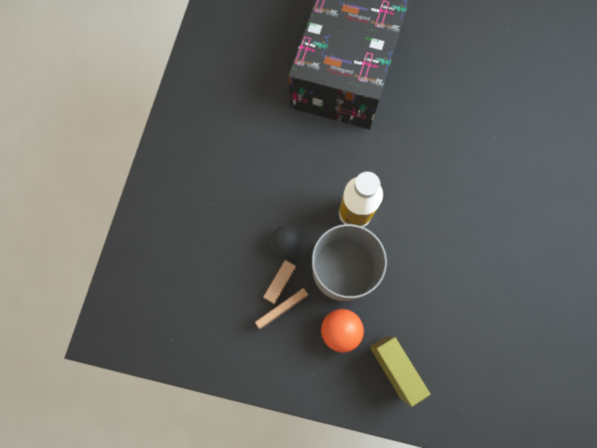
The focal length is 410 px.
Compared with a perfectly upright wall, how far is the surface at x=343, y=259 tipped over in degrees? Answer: 90°
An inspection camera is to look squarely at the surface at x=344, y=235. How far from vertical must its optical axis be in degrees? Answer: 88°
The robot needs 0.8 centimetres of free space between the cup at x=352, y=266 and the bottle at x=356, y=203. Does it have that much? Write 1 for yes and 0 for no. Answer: 1
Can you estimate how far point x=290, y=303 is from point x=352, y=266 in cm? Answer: 10.6 centimetres
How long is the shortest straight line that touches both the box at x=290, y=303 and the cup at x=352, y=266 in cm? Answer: 1.9 centimetres
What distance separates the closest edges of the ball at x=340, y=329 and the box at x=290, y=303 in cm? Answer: 3.9 centimetres
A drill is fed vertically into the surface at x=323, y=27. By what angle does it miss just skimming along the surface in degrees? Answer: 90°
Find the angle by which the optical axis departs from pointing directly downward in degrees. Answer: 15°
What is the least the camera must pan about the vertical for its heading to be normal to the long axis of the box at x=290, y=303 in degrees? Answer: 35°
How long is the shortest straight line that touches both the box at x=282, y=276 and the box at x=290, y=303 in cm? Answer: 0.7 centimetres
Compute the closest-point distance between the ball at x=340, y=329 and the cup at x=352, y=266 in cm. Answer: 1.2 centimetres
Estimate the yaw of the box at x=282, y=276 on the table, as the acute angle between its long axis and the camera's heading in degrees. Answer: 34°
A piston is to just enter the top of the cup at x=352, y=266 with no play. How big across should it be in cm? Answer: 9.1 centimetres
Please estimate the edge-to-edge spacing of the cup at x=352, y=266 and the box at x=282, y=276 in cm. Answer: 2.4 centimetres
